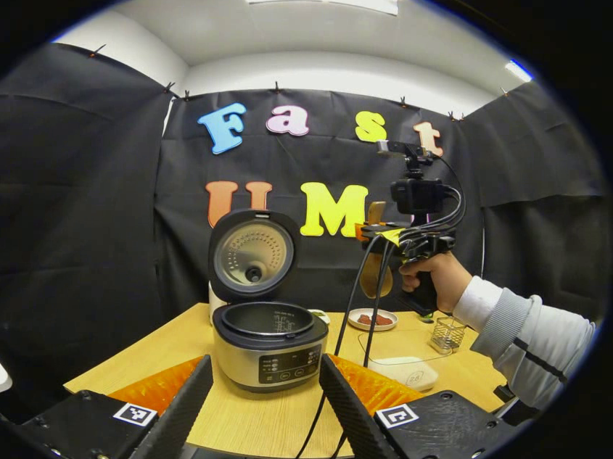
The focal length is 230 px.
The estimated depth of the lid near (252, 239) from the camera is 53 centimeters.
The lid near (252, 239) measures 21 centimeters across.
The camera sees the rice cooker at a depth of 39 centimeters.
